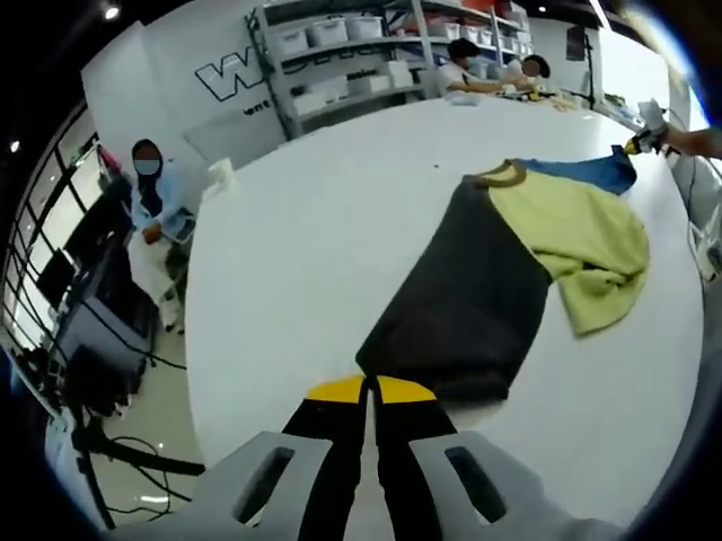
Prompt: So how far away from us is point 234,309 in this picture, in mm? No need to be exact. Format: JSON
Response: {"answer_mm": 267}

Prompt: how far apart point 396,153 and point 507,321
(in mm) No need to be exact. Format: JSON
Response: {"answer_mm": 411}

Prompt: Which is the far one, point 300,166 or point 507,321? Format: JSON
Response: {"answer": "point 300,166"}

